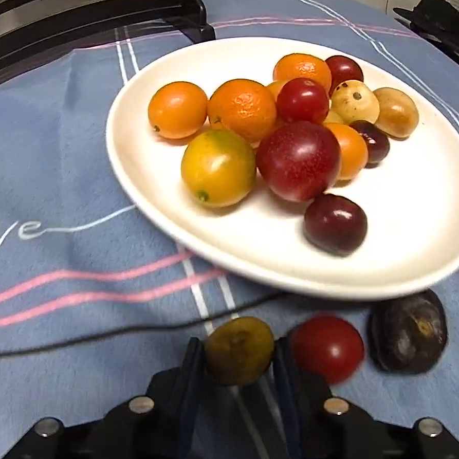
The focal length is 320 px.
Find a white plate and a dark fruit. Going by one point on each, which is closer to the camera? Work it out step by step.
White plate: at (423, 200), depth: about 18.7 cm
Dark fruit: at (335, 223), depth: about 14.1 cm
Compare the depths: 14.1 < 18.7
Closer: dark fruit
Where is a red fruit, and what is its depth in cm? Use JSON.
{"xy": [298, 158], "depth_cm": 13.5}
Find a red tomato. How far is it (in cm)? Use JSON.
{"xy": [301, 100], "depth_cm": 15.1}
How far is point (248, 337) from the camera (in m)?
0.113
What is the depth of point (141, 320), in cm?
13.9
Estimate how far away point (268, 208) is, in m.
0.171
